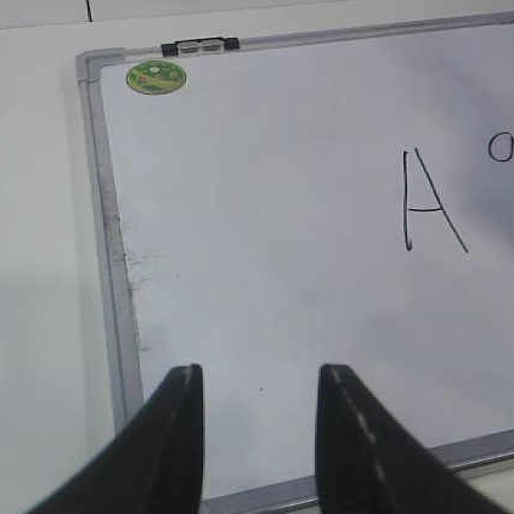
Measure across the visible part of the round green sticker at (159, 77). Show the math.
True span ≈ 5.3 cm
Edge pixels: (126, 77), (185, 77)
Apparent span = 185 − 126 = 59 px
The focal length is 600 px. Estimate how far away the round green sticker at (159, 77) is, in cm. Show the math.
Depth = focal length × true span / apparent span = 600 × 5.3 / 59 = 53.9 cm
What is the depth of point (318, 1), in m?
0.657
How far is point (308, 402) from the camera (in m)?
0.341
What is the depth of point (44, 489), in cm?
31.0
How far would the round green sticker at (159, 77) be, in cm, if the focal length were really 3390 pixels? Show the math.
Depth = focal length × true span / apparent span = 3390 × 5.3 / 59 = 304.5 cm
